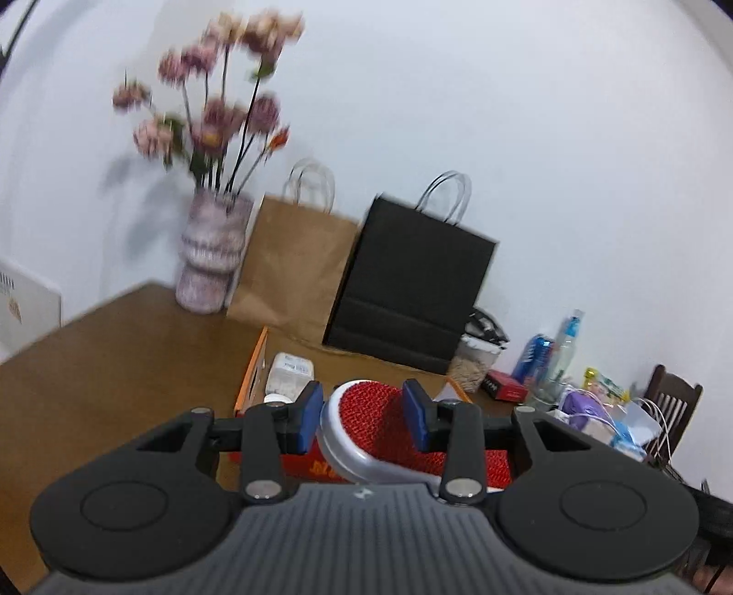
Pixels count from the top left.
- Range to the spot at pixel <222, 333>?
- 588 mm
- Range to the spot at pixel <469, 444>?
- 78 mm
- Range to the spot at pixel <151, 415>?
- 325 mm
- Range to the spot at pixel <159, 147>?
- 454 mm
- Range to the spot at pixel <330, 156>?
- 664 mm
